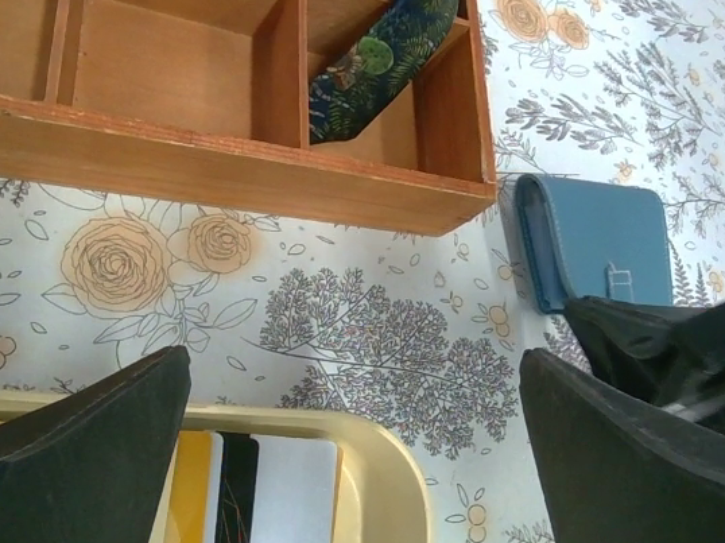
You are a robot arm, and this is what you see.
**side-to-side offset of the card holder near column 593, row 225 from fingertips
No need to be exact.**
12 centimeters right

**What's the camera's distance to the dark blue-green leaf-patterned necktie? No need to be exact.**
26 centimeters

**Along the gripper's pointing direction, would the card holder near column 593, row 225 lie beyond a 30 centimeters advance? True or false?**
False

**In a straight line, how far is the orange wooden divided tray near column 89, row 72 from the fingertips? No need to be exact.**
17 centimeters

